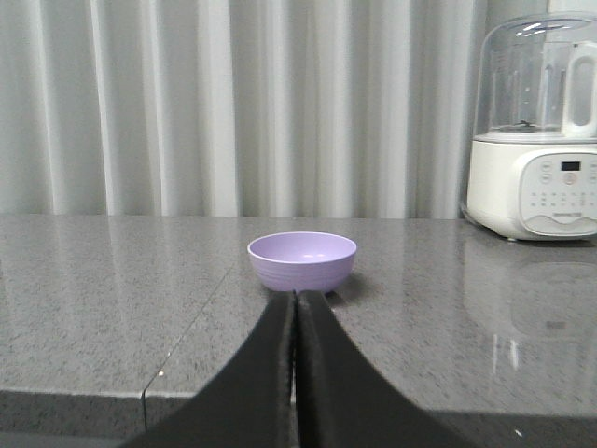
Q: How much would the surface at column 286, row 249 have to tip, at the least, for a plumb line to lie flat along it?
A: 27°
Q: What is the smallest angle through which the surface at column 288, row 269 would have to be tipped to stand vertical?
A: 13°
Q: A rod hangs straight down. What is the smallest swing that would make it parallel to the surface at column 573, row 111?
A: 1°
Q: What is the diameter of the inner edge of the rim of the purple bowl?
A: 127 millimetres
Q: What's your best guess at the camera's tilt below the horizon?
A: 14°
